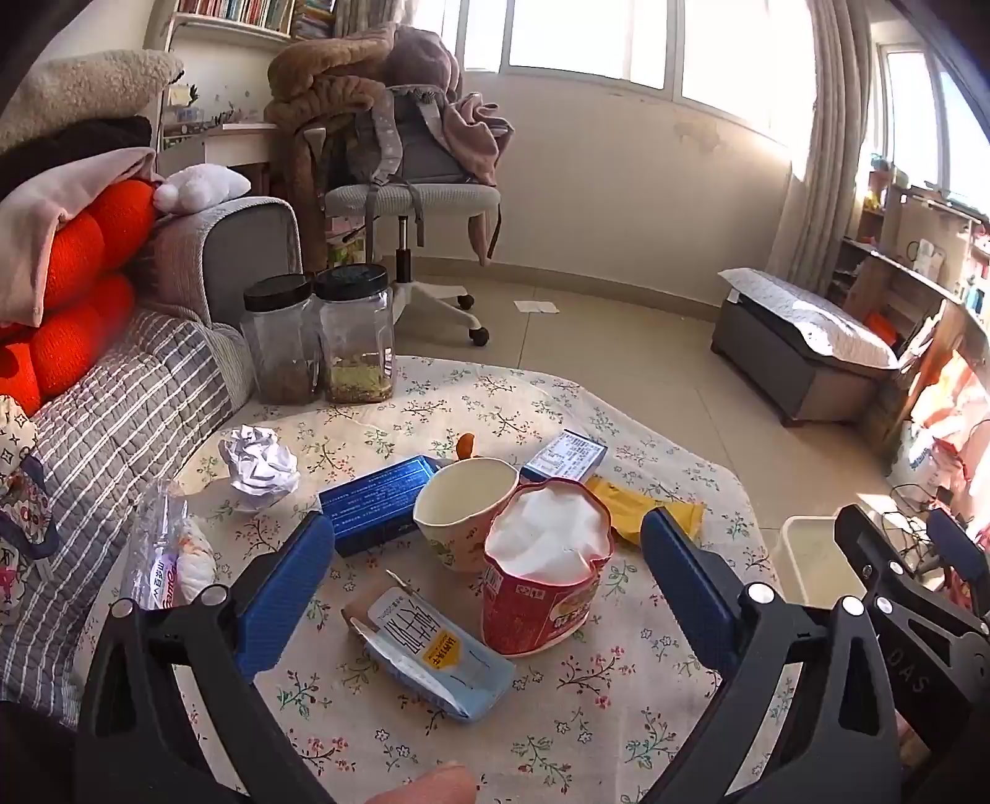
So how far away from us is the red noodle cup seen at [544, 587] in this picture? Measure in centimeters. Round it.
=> Close to 20 cm.
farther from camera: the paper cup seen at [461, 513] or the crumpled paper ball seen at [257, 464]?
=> I think the crumpled paper ball.
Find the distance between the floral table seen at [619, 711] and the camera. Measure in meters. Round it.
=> Approximately 0.19 m.
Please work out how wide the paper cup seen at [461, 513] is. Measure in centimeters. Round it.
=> Somewhere near 5 cm.
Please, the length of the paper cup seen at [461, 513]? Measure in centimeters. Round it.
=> That's around 8 cm.
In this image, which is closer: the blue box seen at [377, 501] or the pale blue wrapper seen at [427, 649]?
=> The pale blue wrapper is closer.
